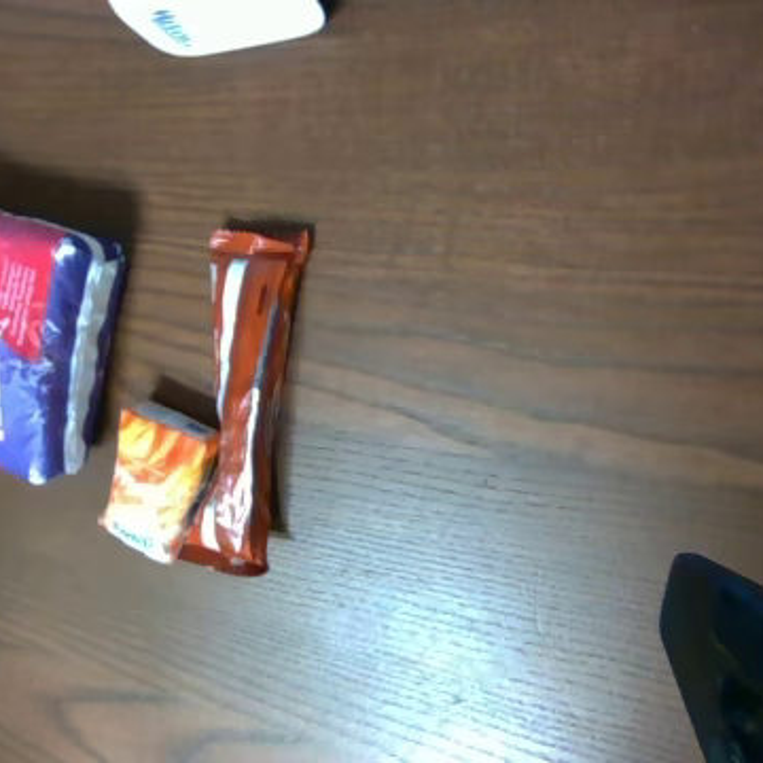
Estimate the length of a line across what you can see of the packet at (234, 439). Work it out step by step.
True size ≈ 17.3 cm
Edge pixels: (217, 569), (261, 235)
Apparent size = √((261 − 217)² + (569 − 235)²) = 337 px
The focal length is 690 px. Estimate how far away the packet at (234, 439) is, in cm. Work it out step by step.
Distance from the camera = focal length × true size ÷ apparent size = 690 × 17.3 ÷ 337 = 35.4 cm
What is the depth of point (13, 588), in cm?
45.6
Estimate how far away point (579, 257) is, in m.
0.294
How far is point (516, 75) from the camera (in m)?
0.293
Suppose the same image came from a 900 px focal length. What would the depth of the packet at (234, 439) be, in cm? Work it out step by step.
Distance from the camera = focal length × true size ÷ apparent size = 900 × 17.3 ÷ 337 = 46.2 cm
